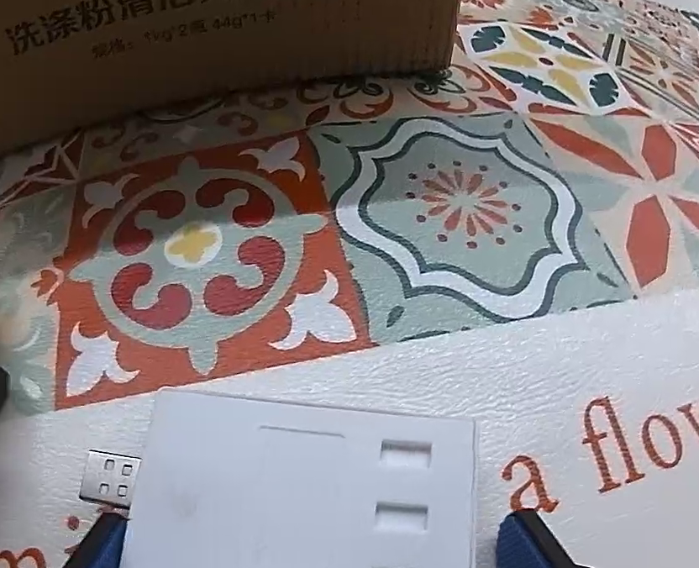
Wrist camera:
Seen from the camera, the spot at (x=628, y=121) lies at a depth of 22 centimeters.
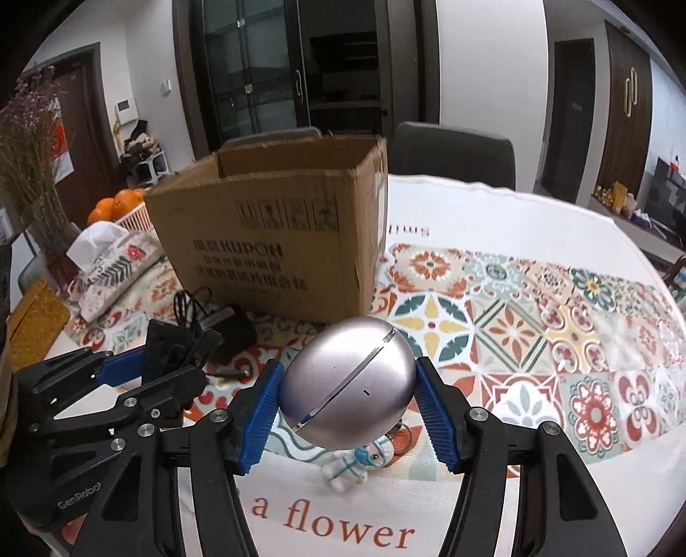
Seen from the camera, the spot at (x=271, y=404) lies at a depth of 9 centimeters.
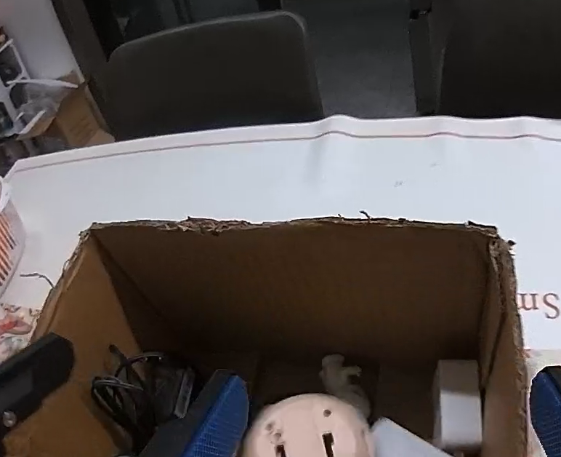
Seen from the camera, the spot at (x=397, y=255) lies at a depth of 21 centimeters.
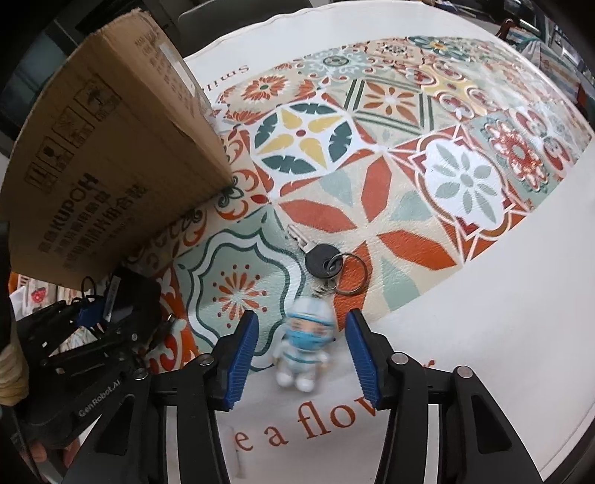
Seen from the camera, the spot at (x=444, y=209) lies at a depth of 13 centimeters.
